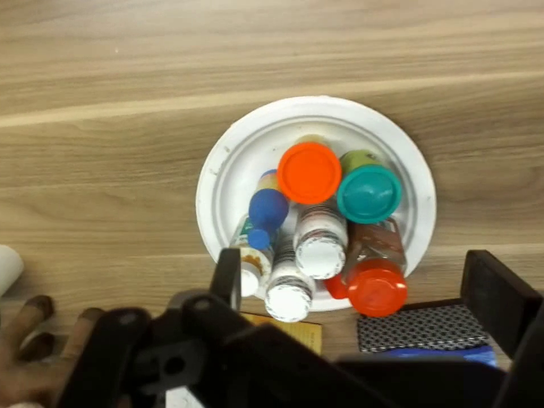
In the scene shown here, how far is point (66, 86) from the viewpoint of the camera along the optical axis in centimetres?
38.1

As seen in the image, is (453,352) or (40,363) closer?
(453,352)

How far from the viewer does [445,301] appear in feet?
1.384

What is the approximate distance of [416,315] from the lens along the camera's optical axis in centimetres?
40.8

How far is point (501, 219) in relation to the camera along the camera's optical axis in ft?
1.248

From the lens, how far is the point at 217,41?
0.348m

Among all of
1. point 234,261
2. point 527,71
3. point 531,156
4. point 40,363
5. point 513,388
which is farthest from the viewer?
point 40,363

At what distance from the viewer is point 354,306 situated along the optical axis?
31.4cm

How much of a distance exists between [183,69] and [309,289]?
0.217 metres

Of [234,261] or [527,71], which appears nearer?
[234,261]

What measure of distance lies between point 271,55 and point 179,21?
0.264 ft

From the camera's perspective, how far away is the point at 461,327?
381mm

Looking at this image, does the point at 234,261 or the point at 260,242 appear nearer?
the point at 234,261

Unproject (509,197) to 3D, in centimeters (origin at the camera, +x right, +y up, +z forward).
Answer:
(21.3, 0.6, 37.1)

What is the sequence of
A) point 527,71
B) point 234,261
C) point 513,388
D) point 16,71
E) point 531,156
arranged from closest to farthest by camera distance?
1. point 513,388
2. point 234,261
3. point 527,71
4. point 531,156
5. point 16,71

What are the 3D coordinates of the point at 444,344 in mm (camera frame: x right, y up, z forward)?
(155, -126, 372)

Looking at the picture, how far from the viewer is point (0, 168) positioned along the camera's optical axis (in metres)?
0.427

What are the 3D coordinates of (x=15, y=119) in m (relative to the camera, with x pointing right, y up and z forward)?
(-0.246, 0.081, 0.402)

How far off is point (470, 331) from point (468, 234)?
89 mm

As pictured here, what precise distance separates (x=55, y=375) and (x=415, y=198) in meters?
0.384

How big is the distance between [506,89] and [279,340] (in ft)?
1.080

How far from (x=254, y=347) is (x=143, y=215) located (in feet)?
1.186

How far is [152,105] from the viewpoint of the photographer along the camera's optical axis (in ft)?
1.241
